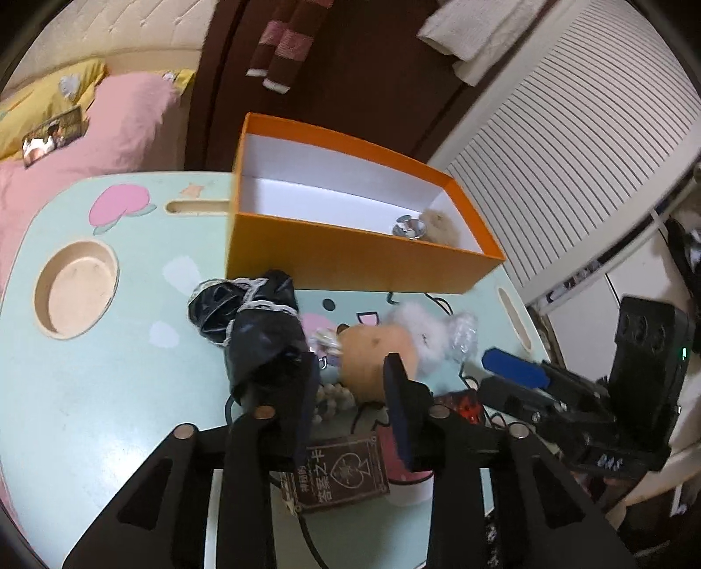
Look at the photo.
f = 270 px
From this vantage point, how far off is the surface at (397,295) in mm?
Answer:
around 234mm
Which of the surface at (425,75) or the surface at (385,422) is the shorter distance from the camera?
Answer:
the surface at (385,422)
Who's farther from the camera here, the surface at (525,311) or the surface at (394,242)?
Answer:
the surface at (525,311)
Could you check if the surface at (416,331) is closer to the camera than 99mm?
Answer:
no
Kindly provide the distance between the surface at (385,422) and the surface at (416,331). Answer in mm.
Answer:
around 67mm
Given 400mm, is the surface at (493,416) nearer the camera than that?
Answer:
yes
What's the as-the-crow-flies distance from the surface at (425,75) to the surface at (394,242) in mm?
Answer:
around 724mm
